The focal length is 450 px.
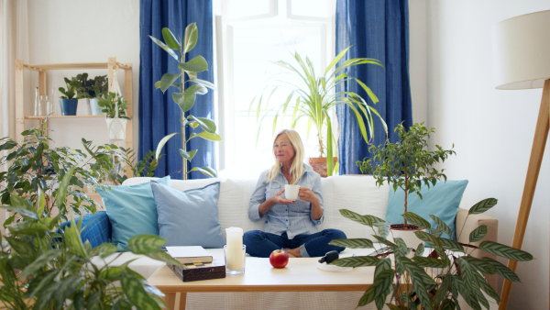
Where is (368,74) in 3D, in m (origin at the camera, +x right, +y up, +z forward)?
(0.74, 0.64, 3.57)

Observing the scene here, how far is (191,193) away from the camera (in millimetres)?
2564

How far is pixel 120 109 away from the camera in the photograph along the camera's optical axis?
3.46 meters

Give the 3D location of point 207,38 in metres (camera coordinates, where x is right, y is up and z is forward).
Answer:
(-0.55, 0.94, 3.66)

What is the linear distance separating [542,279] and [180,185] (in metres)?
1.95

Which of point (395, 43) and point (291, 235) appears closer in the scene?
point (291, 235)

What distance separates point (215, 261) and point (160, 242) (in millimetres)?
1020

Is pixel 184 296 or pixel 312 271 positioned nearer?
pixel 312 271

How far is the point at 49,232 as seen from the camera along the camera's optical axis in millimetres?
801

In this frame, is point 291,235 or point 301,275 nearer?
point 301,275

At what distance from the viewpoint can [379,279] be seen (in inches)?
39.7

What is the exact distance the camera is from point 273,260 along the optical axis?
1.70 m

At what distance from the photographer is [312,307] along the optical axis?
7.13 ft

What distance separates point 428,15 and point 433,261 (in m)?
3.05

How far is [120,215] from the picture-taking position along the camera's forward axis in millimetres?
2371

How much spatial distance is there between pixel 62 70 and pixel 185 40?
1414 millimetres

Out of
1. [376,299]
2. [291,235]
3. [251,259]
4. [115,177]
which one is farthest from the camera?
[115,177]

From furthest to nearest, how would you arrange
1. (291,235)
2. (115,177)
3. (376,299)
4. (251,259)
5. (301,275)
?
1. (115,177)
2. (291,235)
3. (251,259)
4. (301,275)
5. (376,299)

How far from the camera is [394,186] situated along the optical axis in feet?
5.87

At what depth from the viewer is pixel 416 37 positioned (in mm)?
3680

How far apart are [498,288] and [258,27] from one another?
8.99 ft

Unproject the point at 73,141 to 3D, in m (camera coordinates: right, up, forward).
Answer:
(-1.75, 0.12, 3.93)

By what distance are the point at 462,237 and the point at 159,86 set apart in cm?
208
